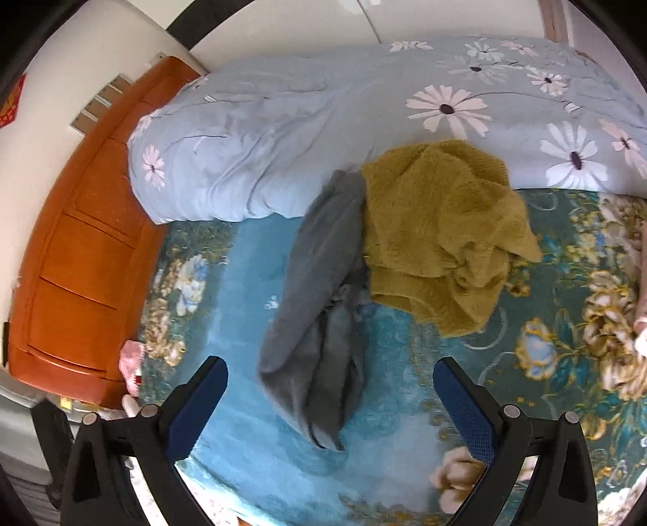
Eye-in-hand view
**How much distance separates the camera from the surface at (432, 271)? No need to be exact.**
32 cm

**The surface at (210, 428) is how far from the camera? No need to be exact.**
50 cm

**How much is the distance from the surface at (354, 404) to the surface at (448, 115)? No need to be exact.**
56 cm

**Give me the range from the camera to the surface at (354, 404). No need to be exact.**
35 cm

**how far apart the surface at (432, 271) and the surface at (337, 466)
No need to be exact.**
34 cm

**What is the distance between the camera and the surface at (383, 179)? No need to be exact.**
35 cm

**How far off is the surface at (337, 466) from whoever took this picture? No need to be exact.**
32 cm

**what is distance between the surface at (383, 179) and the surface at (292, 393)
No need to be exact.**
36 cm

